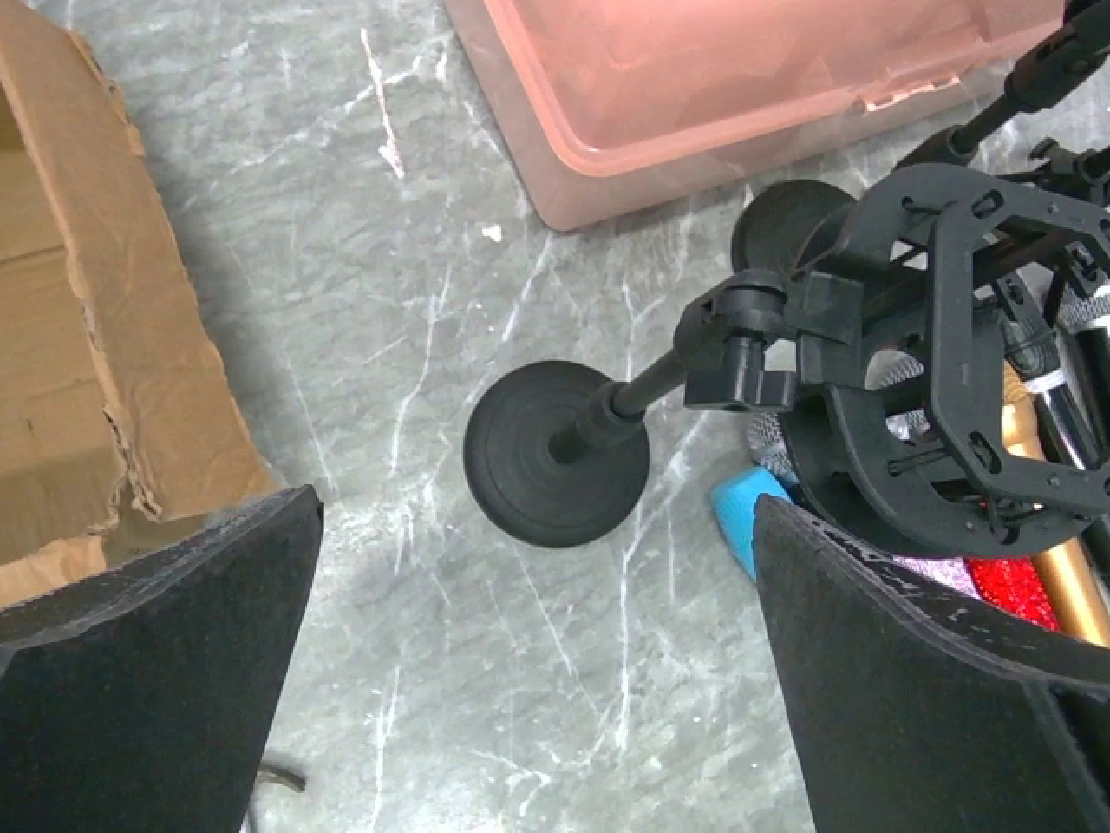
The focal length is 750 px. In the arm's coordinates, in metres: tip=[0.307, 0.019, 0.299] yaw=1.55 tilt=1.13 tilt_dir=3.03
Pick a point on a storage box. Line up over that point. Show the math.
Storage box: at (44, 446)
Spot straight below the gripper: (458, 567)
Offset right in the image ≈ -0.220 m
Offset up in the image ≈ 0.056 m
Image right, in the arm's axes = (cos(yaw), sin(yaw)) = (cos(1.55), sin(1.55)) = (0.021, 1.000)
Image up, in the arm's axes = (-sin(yaw), cos(yaw)) = (-1.000, 0.021)
Move = offset right · image right + offset up · image up = -0.220 · (0.021, 1.000) + 0.056 · (-1.000, 0.021) = (-0.061, -0.219) m
Goal = tip + move = (0.307, 0.019) + (-0.061, -0.219) = (0.246, -0.200) m
Length of the move = √((-0.061)² + (-0.219)²) = 0.227 m
Lined up to begin with (within 0.02 m)? 0.227 ≥ 0.02, so no
